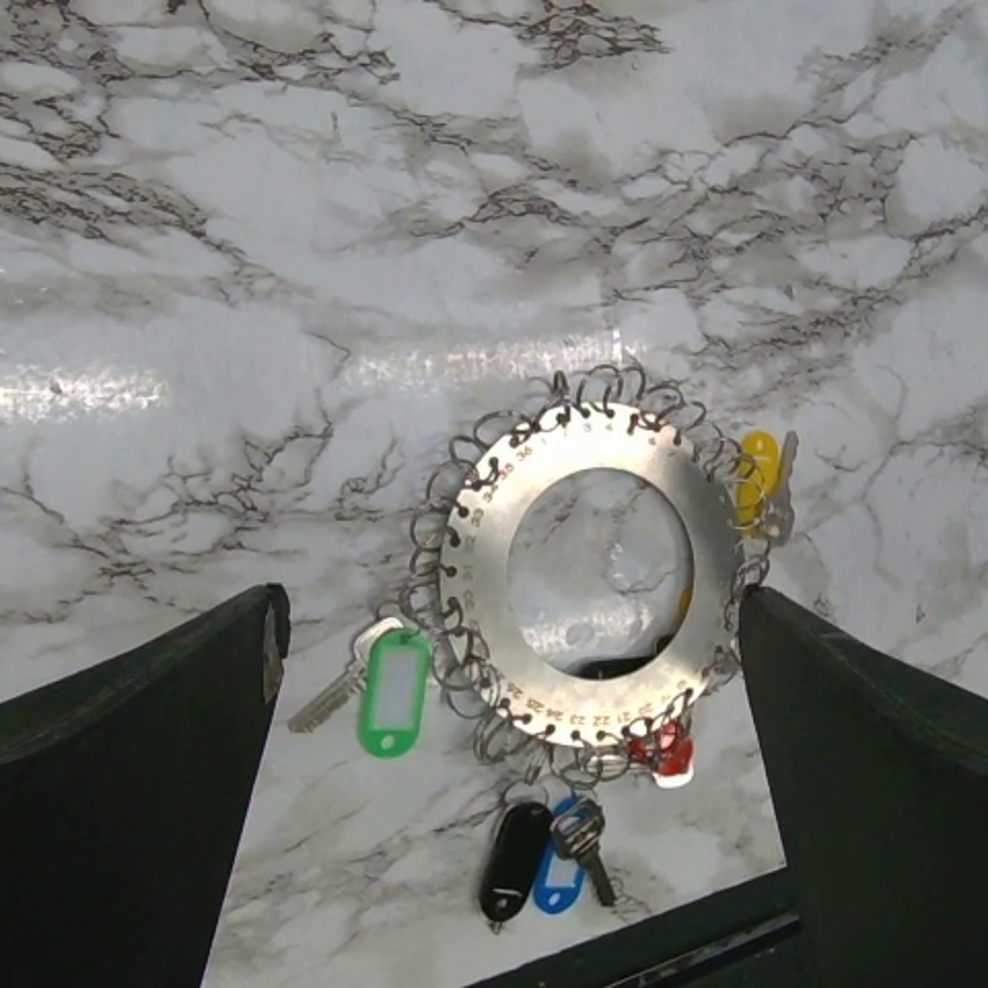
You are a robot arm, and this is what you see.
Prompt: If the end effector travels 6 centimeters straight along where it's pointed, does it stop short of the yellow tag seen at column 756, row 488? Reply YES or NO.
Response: YES.

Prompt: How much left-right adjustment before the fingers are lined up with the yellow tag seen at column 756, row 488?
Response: 10.3 centimeters right.

